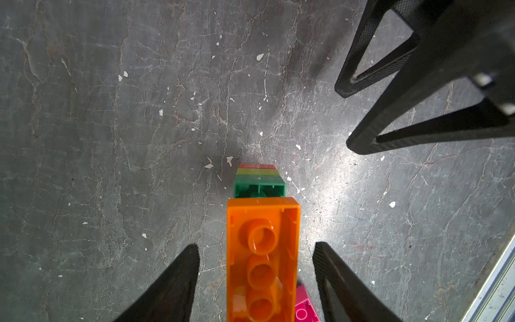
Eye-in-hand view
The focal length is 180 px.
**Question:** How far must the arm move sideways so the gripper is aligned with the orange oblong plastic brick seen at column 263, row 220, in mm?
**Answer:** 3 mm right

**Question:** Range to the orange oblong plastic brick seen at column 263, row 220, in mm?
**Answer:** around 80 mm

